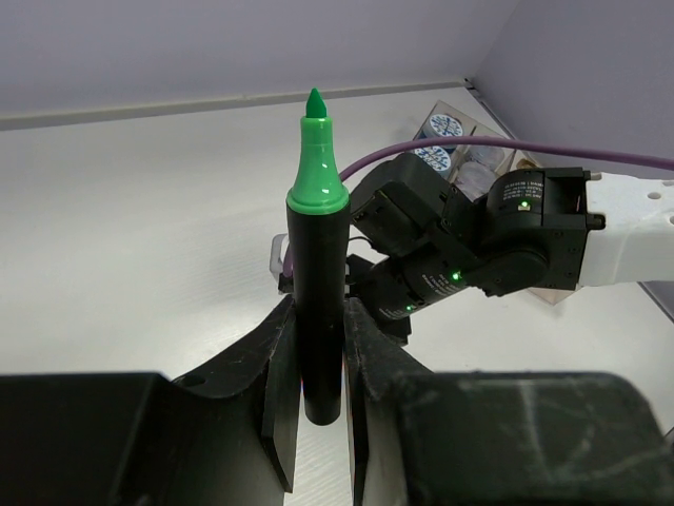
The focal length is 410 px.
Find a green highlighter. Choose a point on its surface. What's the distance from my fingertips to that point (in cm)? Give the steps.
Where the fingertips would meet: at (323, 304), depth ≈ 14.9 cm
Green highlighter: at (317, 200), depth ≈ 10.2 cm
Forward = object depth − fingertip depth = 10.2 − 14.9 = -4.7 cm
Right of the fingertips ≈ 0.0 cm
Down from the fingertips ≈ -3.1 cm
Total distance = √(forward² + right² + down²) = √((-4.7)² + 0.0² + (-3.1)²) = 5.6 cm
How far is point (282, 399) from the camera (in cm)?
6.7
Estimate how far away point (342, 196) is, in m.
0.106
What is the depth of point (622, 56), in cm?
68.1
